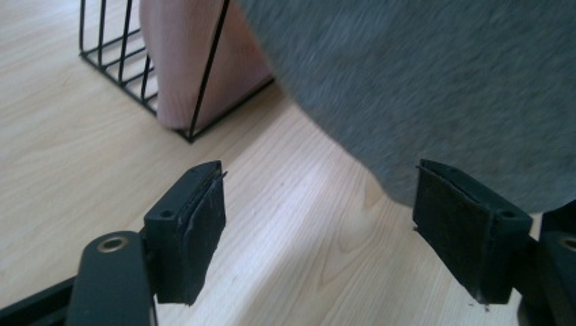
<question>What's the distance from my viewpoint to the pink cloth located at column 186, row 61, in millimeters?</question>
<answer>About 200 mm</answer>
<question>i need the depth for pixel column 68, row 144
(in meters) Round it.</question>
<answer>About 0.23 m</answer>
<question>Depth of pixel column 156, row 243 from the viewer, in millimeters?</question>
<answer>About 68 mm</answer>
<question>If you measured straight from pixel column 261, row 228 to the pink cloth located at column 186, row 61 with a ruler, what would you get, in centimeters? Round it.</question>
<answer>About 13 cm</answer>
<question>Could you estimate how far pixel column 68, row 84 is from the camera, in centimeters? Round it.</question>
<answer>About 27 cm</answer>
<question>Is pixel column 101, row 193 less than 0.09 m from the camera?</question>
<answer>No</answer>
